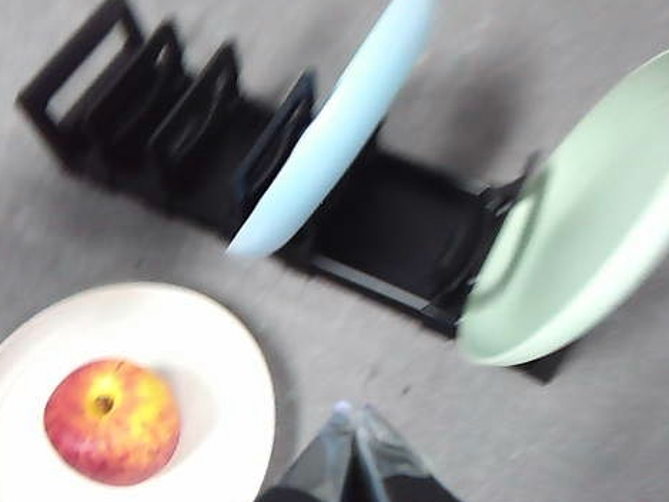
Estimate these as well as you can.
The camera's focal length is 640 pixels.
Question: distance camera the green plate near (608, 204)
Give it in inches. Leave out the unit.
Answer: 14.1

Question: What's the depth to the apple near (110, 418)? Give it in inches. Leave out the unit.
Answer: 13.9

Question: Measure the width of the apple near (110, 418) from the image. Give it in inches. Leave out the unit.
Answer: 2.9

Question: I want to know how far the apple near (110, 418) is from the green plate near (608, 204). Give it in inches. Leave out the unit.
Answer: 11.7

